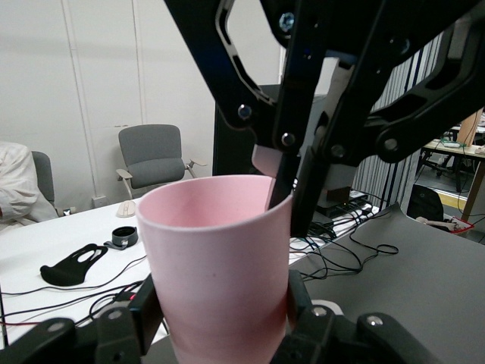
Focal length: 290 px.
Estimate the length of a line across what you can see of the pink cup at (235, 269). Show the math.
True size ~ 5.5 cm
Endpoints: (151, 269), (287, 269)
Apparent size = 287 - 151 = 136 px
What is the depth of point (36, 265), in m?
0.78
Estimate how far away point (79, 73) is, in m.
1.86
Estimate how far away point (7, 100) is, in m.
1.68
